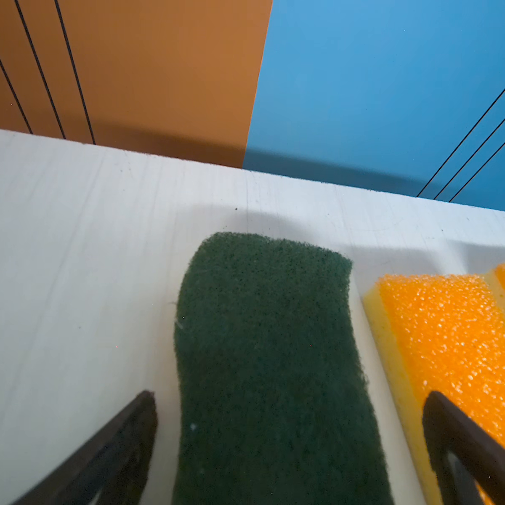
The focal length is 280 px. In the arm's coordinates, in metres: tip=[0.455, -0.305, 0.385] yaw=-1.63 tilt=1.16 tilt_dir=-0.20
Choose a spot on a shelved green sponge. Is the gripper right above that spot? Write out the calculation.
Shelved green sponge: at (264, 349)
Spot straight below the gripper: (271, 422)
Gap right in the image ~ -0.010 m
Gap up in the image ~ 0.015 m
Image right, in the arm's axes = (cos(yaw), sin(yaw)) = (cos(-1.63), sin(-1.63)) = (-0.059, -0.998)
Image up, in the arm's axes = (-sin(yaw), cos(yaw)) = (0.998, -0.059)
Move = gap right * image right + gap up * image up = -0.010 * (-0.059, -0.998) + 0.015 * (0.998, -0.059) = (0.016, 0.009) m
Goal = tip + move = (0.455, -0.305) + (0.016, 0.009) = (0.471, -0.296) m
Distance to move = sqrt(0.016**2 + 0.009**2) = 0.018 m
Lined up (within 0.02 m)? 0.018 < 0.02, so yes
